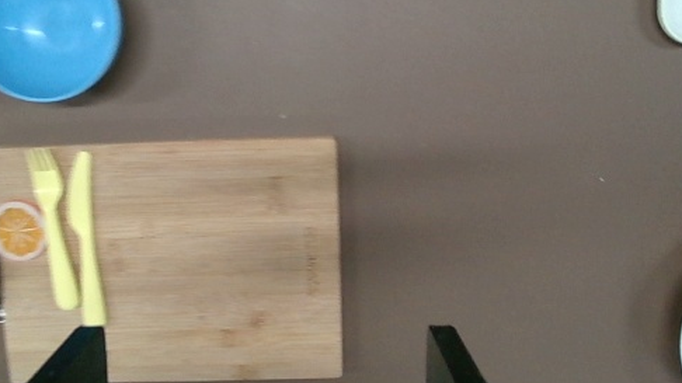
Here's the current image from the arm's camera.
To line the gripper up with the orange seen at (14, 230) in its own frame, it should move 26 cm left and 6 cm down.
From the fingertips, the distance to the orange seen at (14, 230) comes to 43 cm.
